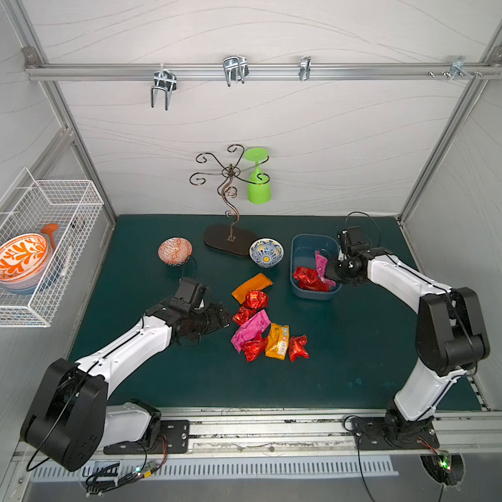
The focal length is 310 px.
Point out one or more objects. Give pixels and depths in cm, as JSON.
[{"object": "large pink tea bag", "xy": [258, 323], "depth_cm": 90.7}, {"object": "red orange tea bag", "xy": [255, 298], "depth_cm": 96.8}, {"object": "red tea bag", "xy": [254, 348], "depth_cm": 86.7}, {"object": "yellow tea bag", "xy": [277, 340], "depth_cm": 87.9}, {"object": "red tea bag", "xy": [243, 313], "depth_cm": 94.1}, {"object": "red tea bag", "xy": [298, 346], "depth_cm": 86.9}]
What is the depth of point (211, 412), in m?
0.818
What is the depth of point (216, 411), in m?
0.818
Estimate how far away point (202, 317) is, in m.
0.774
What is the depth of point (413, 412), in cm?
62.4
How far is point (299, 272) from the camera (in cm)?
101.0
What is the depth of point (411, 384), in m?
0.610
